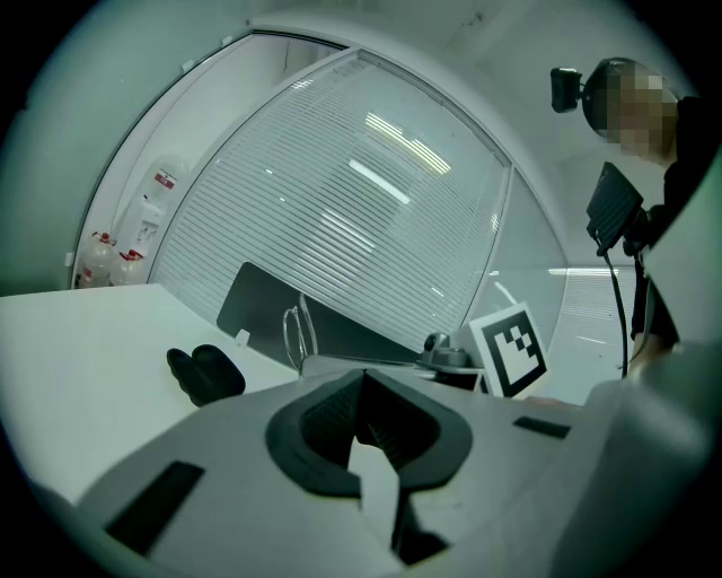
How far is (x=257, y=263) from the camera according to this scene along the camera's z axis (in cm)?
48.0

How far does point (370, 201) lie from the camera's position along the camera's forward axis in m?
0.56

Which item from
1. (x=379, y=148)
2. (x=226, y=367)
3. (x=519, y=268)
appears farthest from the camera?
(x=519, y=268)

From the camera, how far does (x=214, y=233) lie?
441 mm

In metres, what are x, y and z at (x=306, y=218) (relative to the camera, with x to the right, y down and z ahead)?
(-0.175, -0.229, 0.514)

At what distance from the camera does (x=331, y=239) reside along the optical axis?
537 mm

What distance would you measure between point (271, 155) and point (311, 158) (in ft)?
0.48

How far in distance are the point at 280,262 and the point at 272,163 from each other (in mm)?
359

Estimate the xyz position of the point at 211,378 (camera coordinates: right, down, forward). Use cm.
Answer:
(-30.6, 18.4, 26.0)

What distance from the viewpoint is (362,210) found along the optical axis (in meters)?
0.56

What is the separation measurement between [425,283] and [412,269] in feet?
0.27

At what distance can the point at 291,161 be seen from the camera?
1.602 feet

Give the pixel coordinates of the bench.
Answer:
[89,338]

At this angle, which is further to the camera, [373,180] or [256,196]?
[373,180]

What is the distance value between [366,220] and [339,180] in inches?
6.91

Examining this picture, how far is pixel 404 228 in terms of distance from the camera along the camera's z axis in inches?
23.58

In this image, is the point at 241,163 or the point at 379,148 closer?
the point at 241,163

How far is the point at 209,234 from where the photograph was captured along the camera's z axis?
0.44 m
